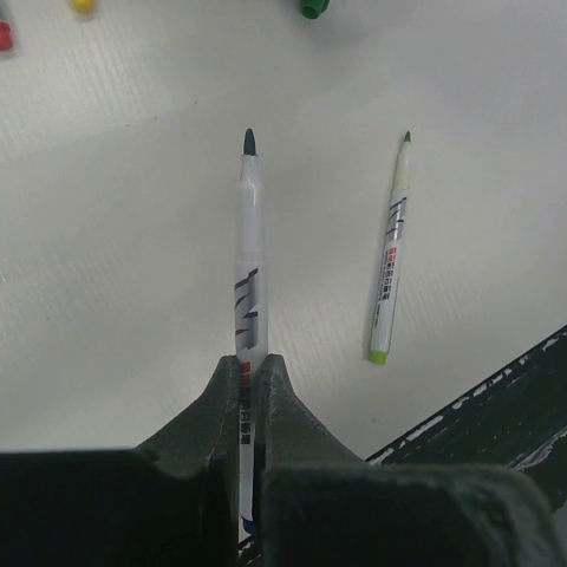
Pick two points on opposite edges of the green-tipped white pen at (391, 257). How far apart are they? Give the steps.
True span ≈ 13.6 cm
Opposite edges: (377, 364), (409, 131)
Span in pixels = √((409 - 377)² + (364 - 131)²) = 235 px
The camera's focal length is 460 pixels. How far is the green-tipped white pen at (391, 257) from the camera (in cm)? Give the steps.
Distance = focal length × true span / span in pixels = 460 × 13.6 / 235 = 26.6 cm
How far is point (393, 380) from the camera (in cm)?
27.1
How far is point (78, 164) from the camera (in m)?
0.204
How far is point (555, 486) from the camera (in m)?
0.315
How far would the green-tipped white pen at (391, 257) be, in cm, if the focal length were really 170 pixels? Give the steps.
Distance = focal length × true span / span in pixels = 170 × 13.6 / 235 = 9.8 cm
